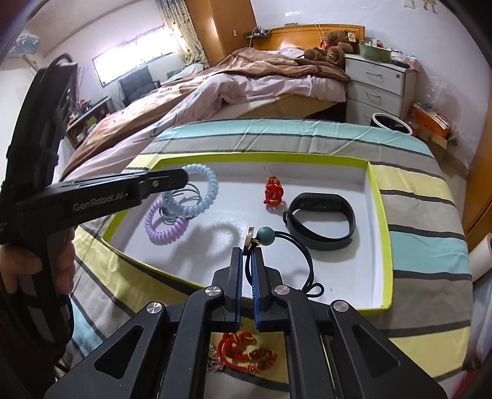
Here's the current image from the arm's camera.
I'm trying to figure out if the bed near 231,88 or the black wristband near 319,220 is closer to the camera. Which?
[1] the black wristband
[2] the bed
1

